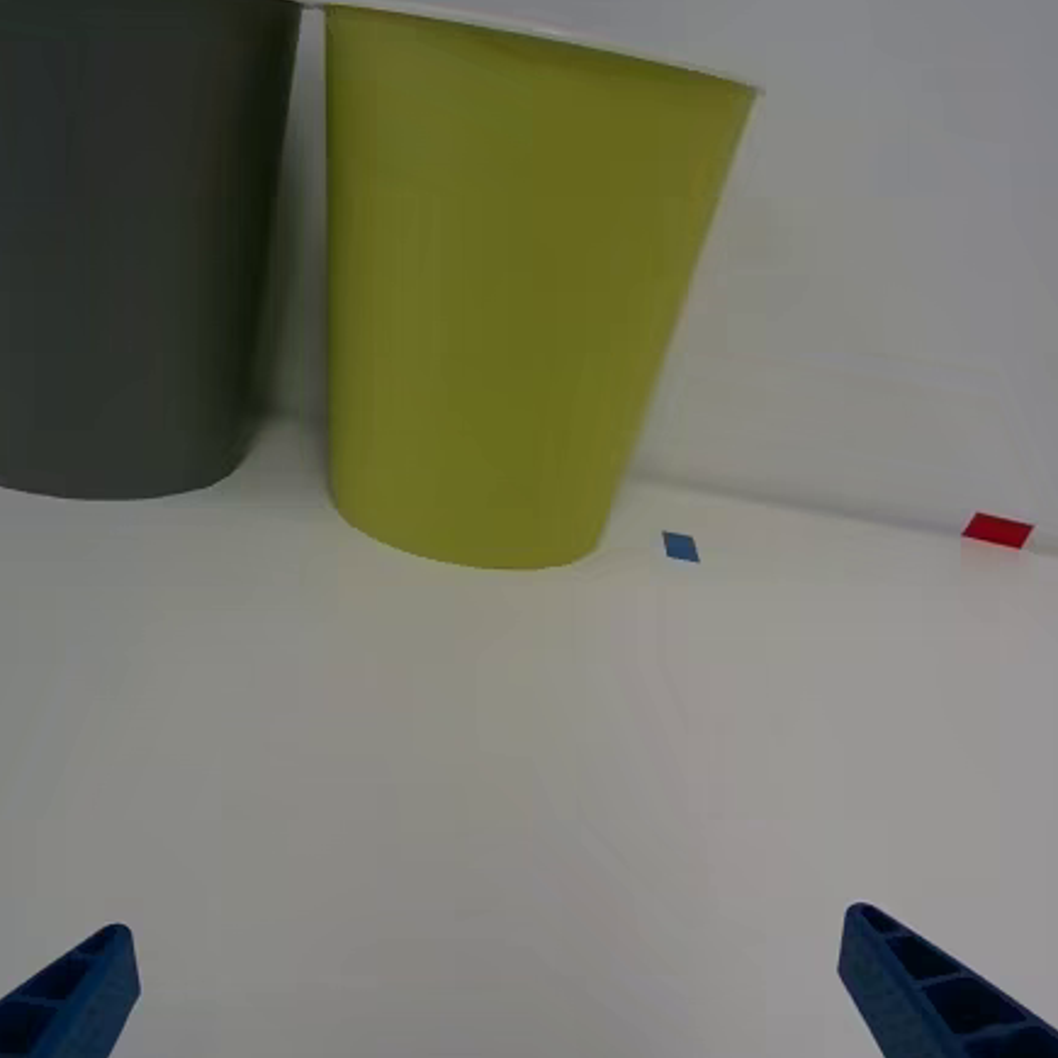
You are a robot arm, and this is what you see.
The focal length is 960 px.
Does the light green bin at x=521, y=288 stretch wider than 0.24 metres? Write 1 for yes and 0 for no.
0
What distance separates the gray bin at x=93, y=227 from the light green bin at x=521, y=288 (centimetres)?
Close to 18.5 centimetres.
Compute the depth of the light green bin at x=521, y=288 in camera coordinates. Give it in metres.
The camera is 0.410 metres from the light green bin at x=521, y=288.
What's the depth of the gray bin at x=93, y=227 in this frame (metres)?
0.404 metres or so.
